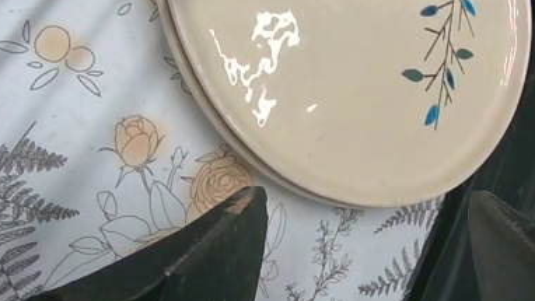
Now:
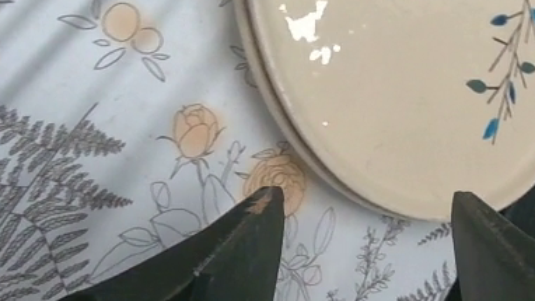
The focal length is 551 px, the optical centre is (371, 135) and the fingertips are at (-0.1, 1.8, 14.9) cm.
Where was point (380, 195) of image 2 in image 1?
[329, 188]
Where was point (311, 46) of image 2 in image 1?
[240, 52]
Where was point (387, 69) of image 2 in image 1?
[320, 67]
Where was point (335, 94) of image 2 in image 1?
[269, 95]
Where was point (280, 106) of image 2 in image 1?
[214, 110]
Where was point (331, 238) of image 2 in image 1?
[283, 233]
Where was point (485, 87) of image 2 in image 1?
[421, 75]
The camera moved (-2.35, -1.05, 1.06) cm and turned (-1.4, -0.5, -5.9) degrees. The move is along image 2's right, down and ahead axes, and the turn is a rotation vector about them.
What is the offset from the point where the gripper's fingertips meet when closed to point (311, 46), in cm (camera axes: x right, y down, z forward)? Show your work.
Match in image 1: (240, 52)
Lens distortion: small
Without the rotation = (240, 52) rotated by (1.4, 0.5, 5.9) degrees = (254, 26)
Shift in x = 254 − 311 = -57 px
Pixels from centre = 254 − 371 = -117 px
Depth = (focal length × move right − pixels from centre × move ahead) / shift = (551 × (-2.35) − (-117) × 1.06) / (-57) = (-1294.85 − (-124.02)) / (-57) = -1170.83 / (-57) = 20.5 cm
Right of the camera = (x − centre x) × depth / focal length = (311 − 371) × 20.5 / 551 = -2.2 cm
Down from the camera = (y − centre y) × depth / focal length = (46 − 135) × 20.5 / 551 = -3.3 cm
From the fingertips = (right, down, depth) − fingertips = (-2.2, -3.3, 20.5) − (-0.1, 1.8, 14.9) = (-2.1, -5.1, 5.6) cm
If I closed now, would that point be between the fingertips? no
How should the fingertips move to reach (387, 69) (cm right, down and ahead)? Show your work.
Match in image 1: (320, 67)
Lens distortion: small
Without the rotation = (320, 67) rotated by (1.4, 0.5, 5.9) degrees = (333, 49)
Shift in x = 333 − 387 = -54 px
Pixels from centre = 333 − 371 = -38 px
Depth = (focal length × move right − pixels from centre × move ahead) / shift = (551 × (-2.35) − (-38) × 1.06) / (-54) = (-1294.85 − (-40.28)) / (-54) = -1254.57 / (-54) = 23.2 cm
Right of the camera = (x − centre x) × depth / focal length = (387 − 371) × 23.2 / 551 = 0.7 cm
Down from the camera = (y − centre y) × depth / focal length = (69 − 135) × 23.2 / 551 = -2.8 cm
From the fingertips = (right, down, depth) − fingertips = (0.7, -2.8, 23.2) − (-0.1, 1.8, 14.9) = (0.8, -4.6, 8.3) cm
If I closed now, would that point be between the fingertips? no
